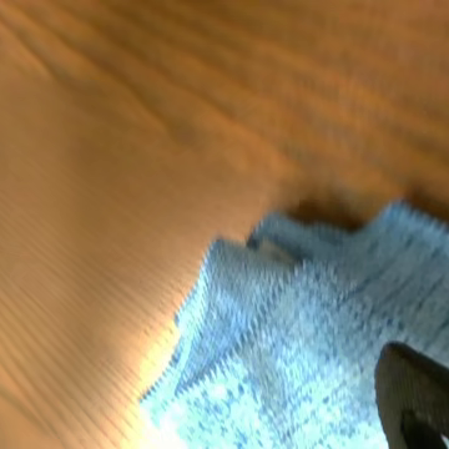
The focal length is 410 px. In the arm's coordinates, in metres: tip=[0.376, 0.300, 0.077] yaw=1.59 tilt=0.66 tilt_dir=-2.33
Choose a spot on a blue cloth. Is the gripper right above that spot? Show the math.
Blue cloth: at (306, 297)
Where the gripper would land: (240, 331)
Error right in the image ~ 0.020 m
Error up in the image ~ 0.013 m
Image right, in the arm's axes = (cos(yaw), sin(yaw)) = (cos(1.59), sin(1.59)) = (-0.019, 1.000)
Image up, in the arm's axes = (-sin(yaw), cos(yaw)) = (-1.000, -0.019)
Move = error right * image right + error up * image up = 0.020 * (-0.019, 1.000) + 0.013 * (-1.000, -0.019) = (-0.013, 0.020) m
New position = tip + move = (0.376, 0.300) + (-0.013, 0.020) = (0.363, 0.320) m
Distance to move = sqrt((-0.013)**2 + 0.020**2) = 0.024 m
Lined up (within 0.02 m)? 0.024 >= 0.02, so no
